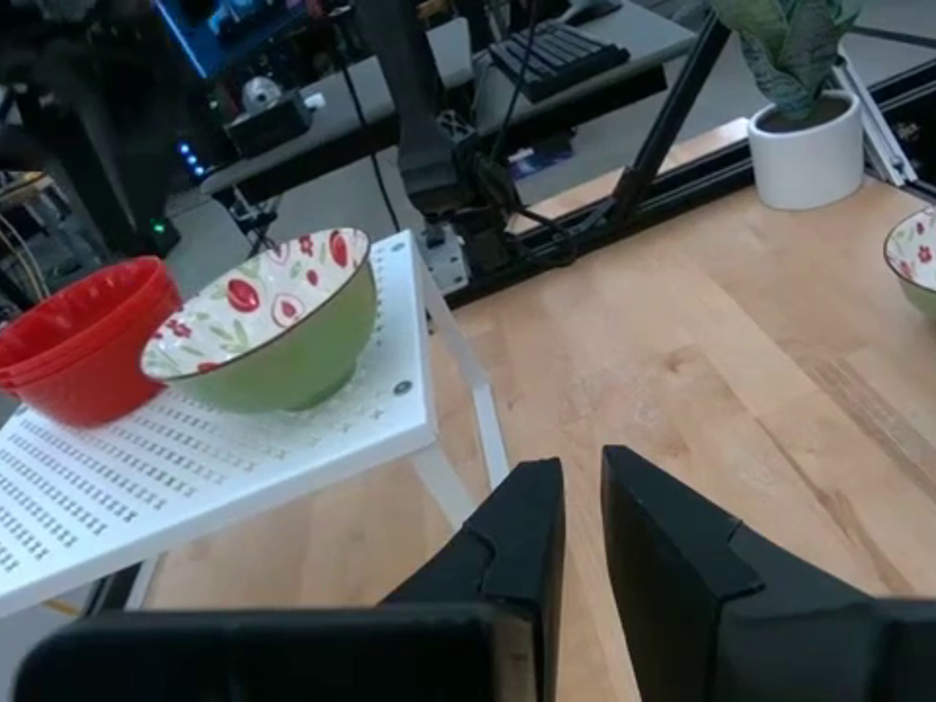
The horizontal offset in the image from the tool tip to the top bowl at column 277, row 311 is 5.8 in left.
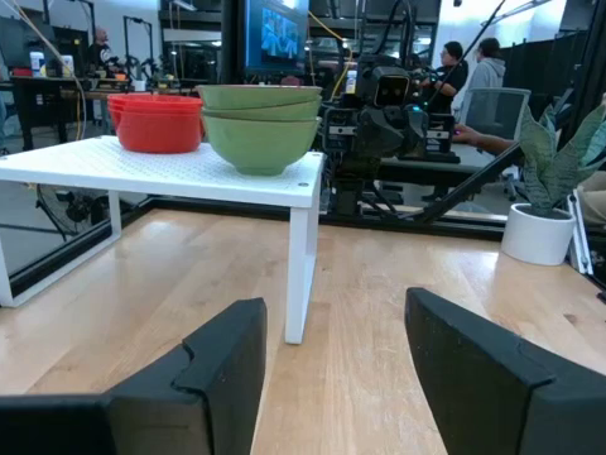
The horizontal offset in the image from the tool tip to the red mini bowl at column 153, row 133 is 6.8 in left.
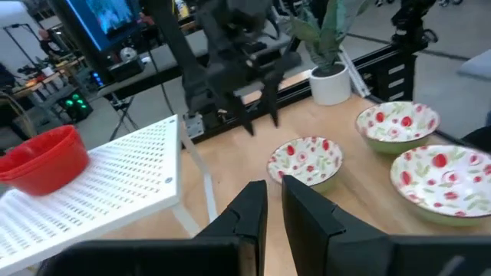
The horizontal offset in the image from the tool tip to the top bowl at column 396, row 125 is 10.2 in right.
